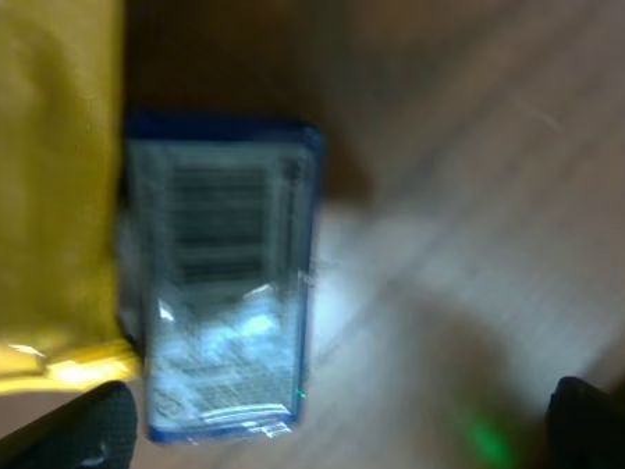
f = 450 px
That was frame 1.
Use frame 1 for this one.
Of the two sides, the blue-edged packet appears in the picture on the left.
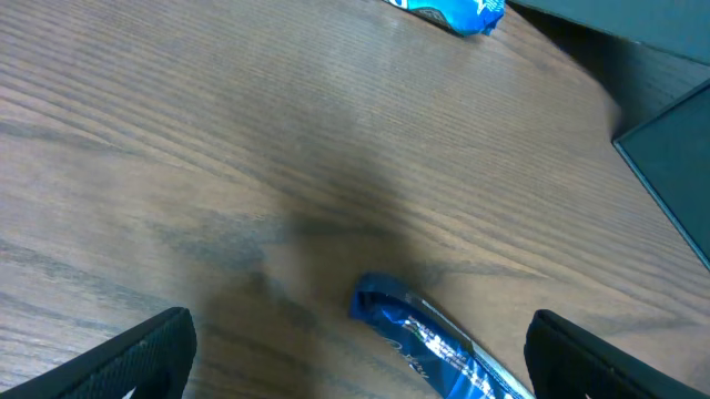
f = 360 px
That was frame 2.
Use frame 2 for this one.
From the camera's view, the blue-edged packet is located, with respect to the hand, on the right.
